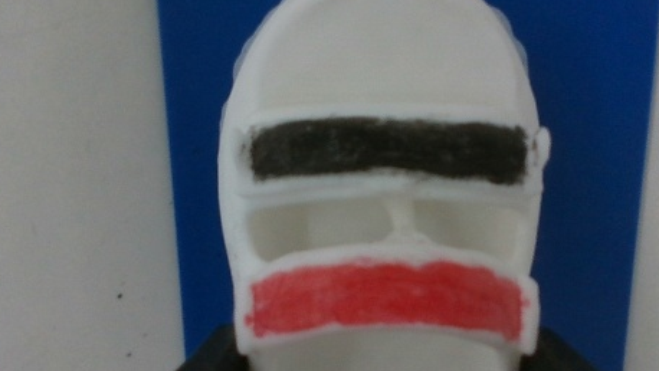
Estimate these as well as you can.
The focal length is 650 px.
Is the mat located at 196,128 further back in the scene than the shoe located at 383,214? Return a boolean. -> true
Determine whether the surface at 445,58 is located at a distance greater than 23 cm from the camera. Return a boolean. -> false
What is the distance between the camera and the surface at 396,144? Use a full sentence. -> The picture puts the surface at 396,144 at a depth of 9.1 cm.
How far from the camera would you say the surface at 642,19 is? Use a full sentence. -> The camera is separated from the surface at 642,19 by 13.4 cm.
How far back from the lens is the surface at 312,81? Use a full sentence. -> The surface at 312,81 appears at a camera distance of 9.6 cm.
